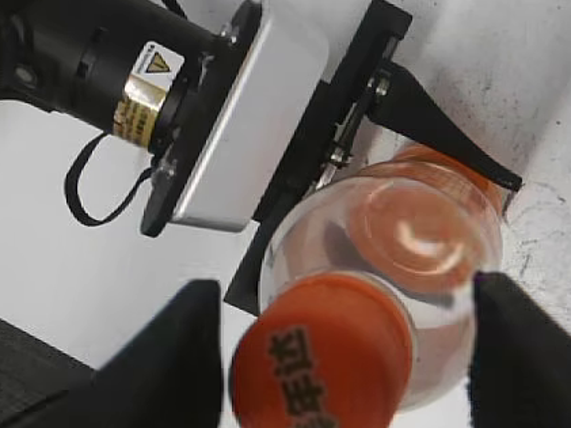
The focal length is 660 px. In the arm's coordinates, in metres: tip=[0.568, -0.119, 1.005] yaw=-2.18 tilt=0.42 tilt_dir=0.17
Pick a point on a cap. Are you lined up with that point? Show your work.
Cap: at (320, 367)
Spot straight below the gripper: (346, 331)
Gap right in the image: about 0.003 m
Gap up in the image: about 0.003 m
Image right, in the arm's axes = (cos(yaw), sin(yaw)) = (cos(-2.18), sin(-2.18)) = (-0.572, -0.820)
Image up, in the arm's axes = (-sin(yaw), cos(yaw)) = (0.820, -0.572)
Move = gap right * image right + gap up * image up = 0.003 * (-0.572, -0.820) + 0.003 * (0.820, -0.572) = (0.001, -0.004) m
Goal = tip + move = (0.568, -0.119) + (0.001, -0.004) = (0.569, -0.123) m
Length of the move = sqrt(0.001^2 + (-0.004)^2) = 0.004 m
Lined up (within 0.02 m)? 0.004 < 0.02, so yes
